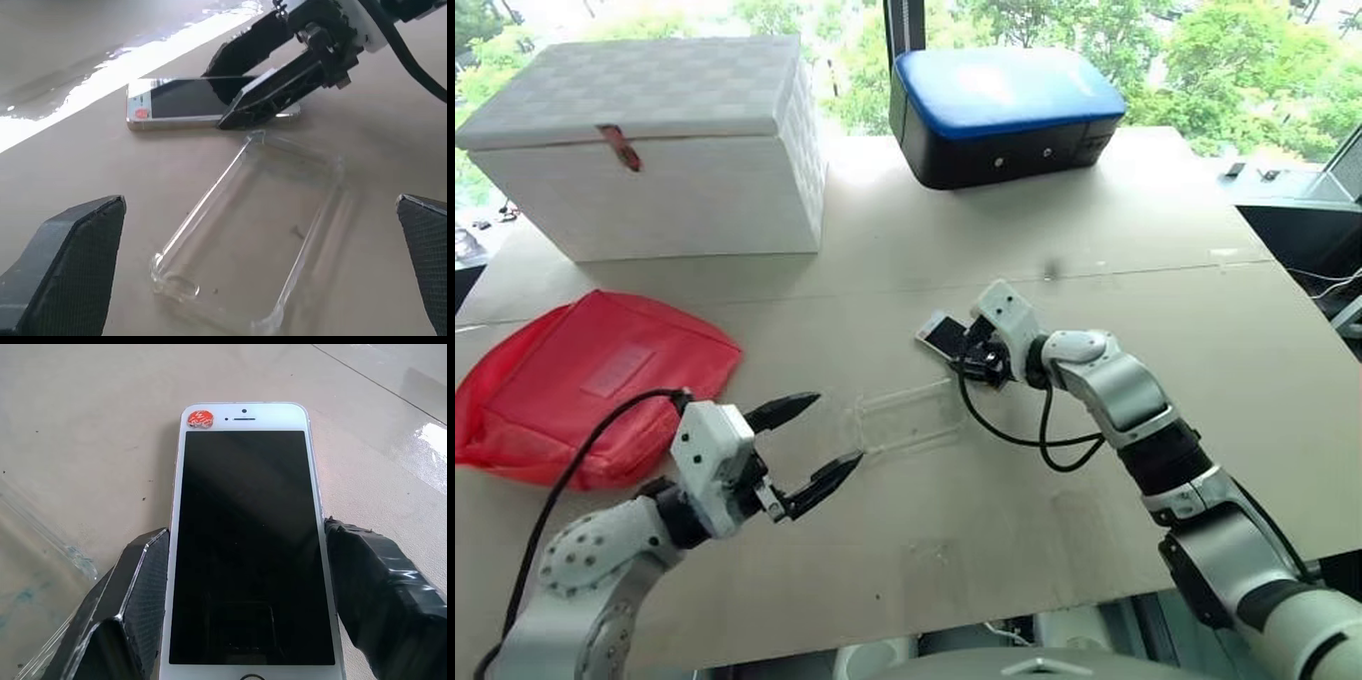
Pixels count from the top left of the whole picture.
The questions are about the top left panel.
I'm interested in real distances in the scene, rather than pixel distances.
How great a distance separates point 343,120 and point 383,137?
0.029m

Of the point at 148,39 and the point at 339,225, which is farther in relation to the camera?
the point at 148,39

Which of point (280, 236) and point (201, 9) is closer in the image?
point (280, 236)

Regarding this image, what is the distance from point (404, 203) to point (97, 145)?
191 millimetres

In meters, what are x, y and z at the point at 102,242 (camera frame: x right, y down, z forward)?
(-0.026, 0.016, 0.084)

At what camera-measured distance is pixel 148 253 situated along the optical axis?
0.181 m

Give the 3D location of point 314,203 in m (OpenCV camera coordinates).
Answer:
(0.049, 0.019, 0.208)

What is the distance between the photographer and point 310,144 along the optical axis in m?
0.246

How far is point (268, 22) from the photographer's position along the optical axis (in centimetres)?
26.5

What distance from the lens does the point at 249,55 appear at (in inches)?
10.97

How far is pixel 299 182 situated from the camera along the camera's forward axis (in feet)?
0.722

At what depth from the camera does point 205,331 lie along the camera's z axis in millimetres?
153

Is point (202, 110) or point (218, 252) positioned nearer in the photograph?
point (218, 252)

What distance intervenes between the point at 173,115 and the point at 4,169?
0.106 meters

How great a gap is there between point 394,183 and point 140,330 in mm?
157

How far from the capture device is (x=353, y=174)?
22.5 cm

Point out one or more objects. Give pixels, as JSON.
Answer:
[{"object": "clear plastic phone case", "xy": [250, 234]}]

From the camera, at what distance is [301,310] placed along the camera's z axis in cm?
15.8
